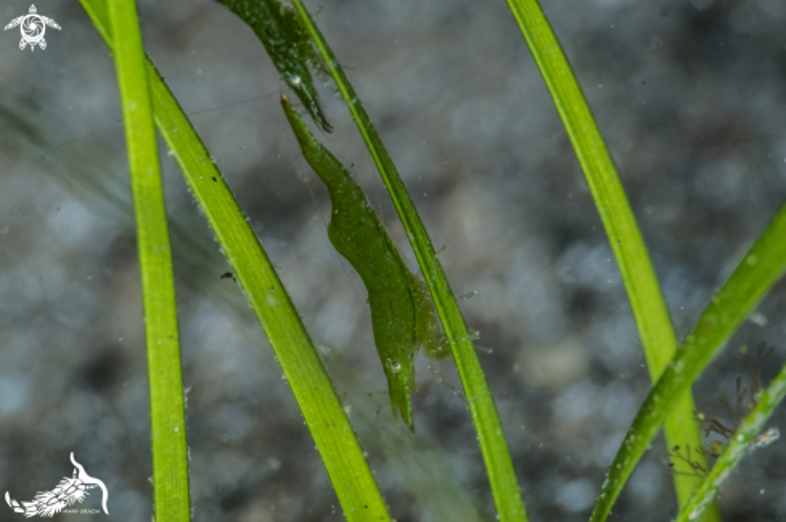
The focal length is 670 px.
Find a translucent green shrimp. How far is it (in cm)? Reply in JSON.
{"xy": [378, 272], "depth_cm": 4.5}
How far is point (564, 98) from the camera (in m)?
0.040
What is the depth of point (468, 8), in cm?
5.2
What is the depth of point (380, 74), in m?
0.053
